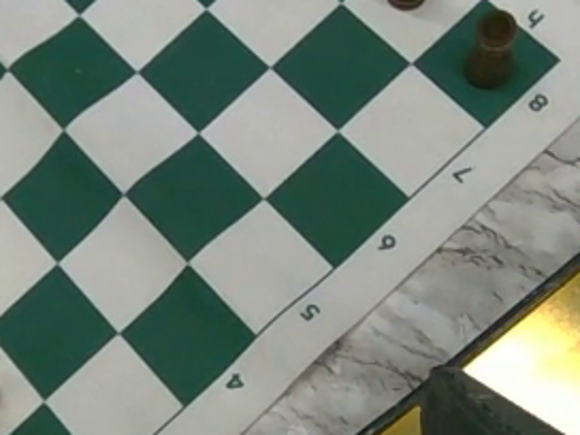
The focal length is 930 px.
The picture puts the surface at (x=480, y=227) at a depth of 33.3 centimetres.
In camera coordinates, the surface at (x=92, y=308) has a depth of 33.8 centimetres.
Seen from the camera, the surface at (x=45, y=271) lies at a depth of 34.4 centimetres.
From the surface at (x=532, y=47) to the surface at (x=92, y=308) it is 18.7 centimetres.
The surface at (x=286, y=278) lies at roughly 33.3 centimetres from the camera.
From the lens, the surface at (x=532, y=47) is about 34.9 centimetres away.
